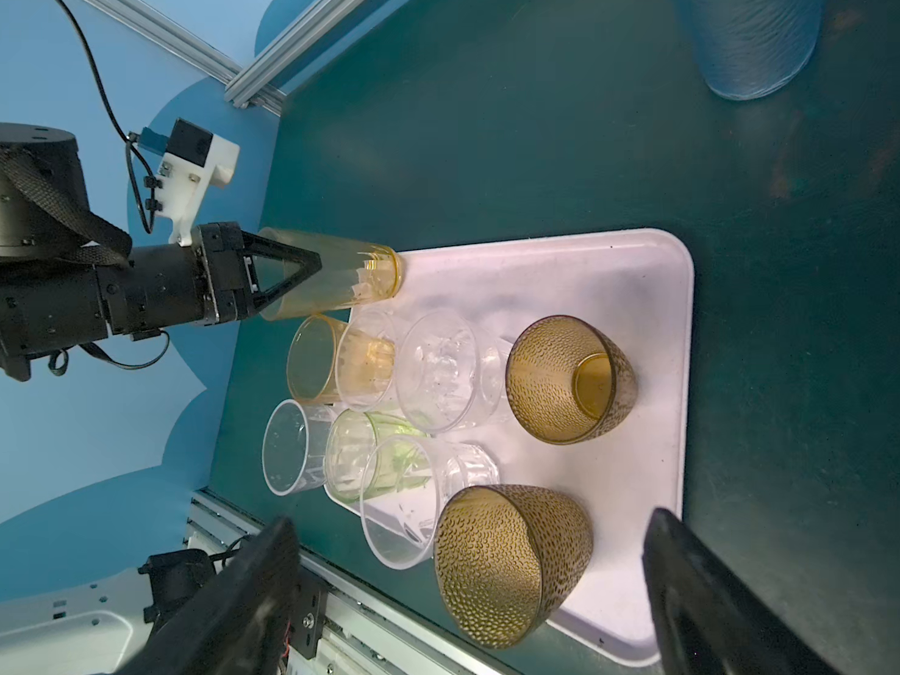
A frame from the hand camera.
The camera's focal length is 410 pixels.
If you use the lilac-pink tray near x=600, y=268 as a reference, is the tall yellow tumbler near x=341, y=280 on the left or the right in the photo?
1. right
2. left
Answer: 2
Say the robot moves its gripper 74 cm forward in the direction it's pointing. Would the fingertips end up past where they'd be level with the tall yellow tumbler near x=341, y=280?
1. No
2. Yes
Answer: 2
